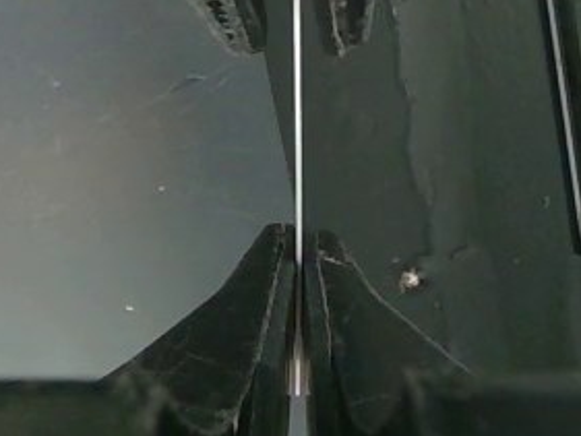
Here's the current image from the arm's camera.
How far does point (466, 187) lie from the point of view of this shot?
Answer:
35.5 centimetres
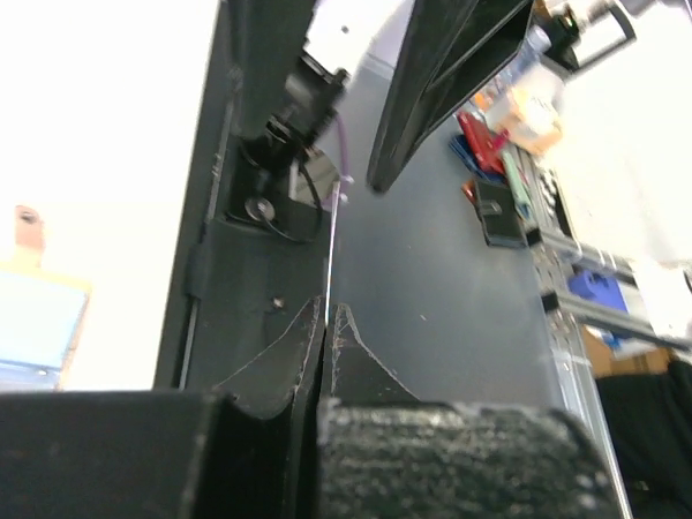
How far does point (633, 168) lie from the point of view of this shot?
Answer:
226.8 centimetres
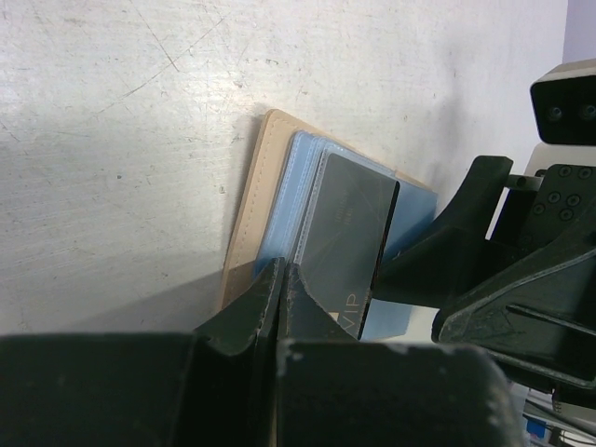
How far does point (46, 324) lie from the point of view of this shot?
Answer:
9.9 centimetres
